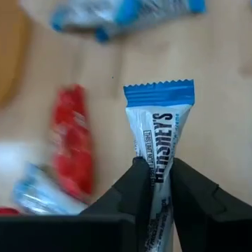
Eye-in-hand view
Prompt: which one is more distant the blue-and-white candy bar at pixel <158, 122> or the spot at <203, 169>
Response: the spot at <203, 169>

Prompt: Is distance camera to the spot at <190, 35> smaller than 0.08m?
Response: no

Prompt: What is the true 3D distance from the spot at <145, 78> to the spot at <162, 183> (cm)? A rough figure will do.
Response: 10cm

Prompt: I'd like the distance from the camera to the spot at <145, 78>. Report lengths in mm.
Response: 176mm

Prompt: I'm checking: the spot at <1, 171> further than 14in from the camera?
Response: no

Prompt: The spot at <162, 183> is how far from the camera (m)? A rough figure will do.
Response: 0.09m

